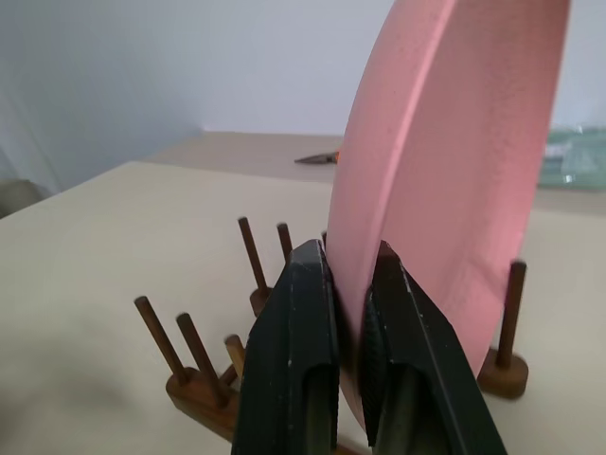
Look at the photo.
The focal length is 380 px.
The surface at (x=329, y=318) — depth? A rough figure will do. -> Estimated at 6 cm.
Estimate the distance that separates the surface at (x=329, y=318) and the surface at (x=490, y=315). A rough figure will do. -> Best guess: 17 cm.
Find the distance between the surface at (x=400, y=281) and the surface at (x=314, y=159). A rough figure will do. -> Best guess: 56 cm.
Check: the surface at (x=314, y=159) nearer than 100 cm to camera? -> yep
